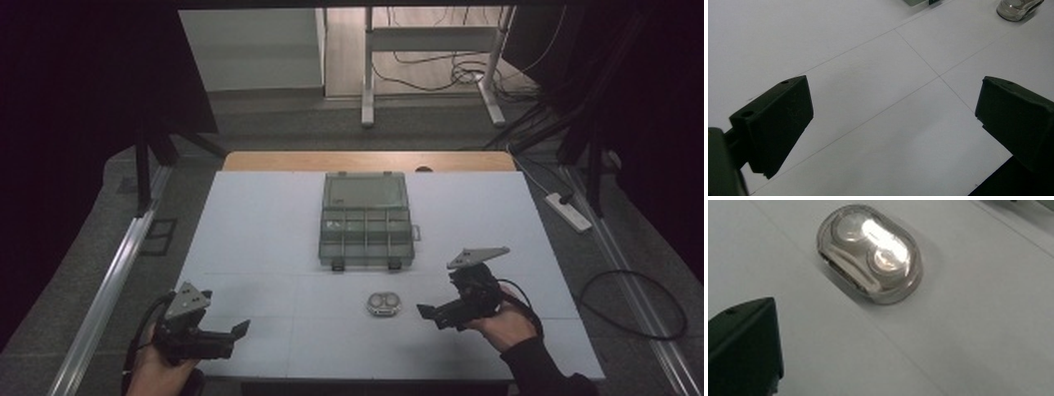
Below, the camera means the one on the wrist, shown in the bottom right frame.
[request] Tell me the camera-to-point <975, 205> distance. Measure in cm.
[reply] 20.4 cm.
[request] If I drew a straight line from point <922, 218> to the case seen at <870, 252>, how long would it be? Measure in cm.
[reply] 4.3 cm.
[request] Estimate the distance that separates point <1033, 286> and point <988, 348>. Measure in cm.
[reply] 4.1 cm.
